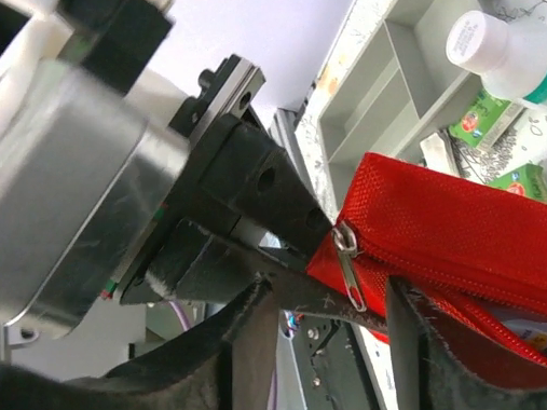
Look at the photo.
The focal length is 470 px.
Between point <87, 290> and point <345, 120>, how far is it?
A. 238 mm B. 483 mm
-> B. 483 mm
Of point <356, 231> and point <322, 67>, which lies nearer to the camera?
A. point <322, 67> B. point <356, 231>
-> B. point <356, 231>
Tell me the distance between the camera and point <87, 290>.
A. 53 mm B. 84 mm
-> B. 84 mm
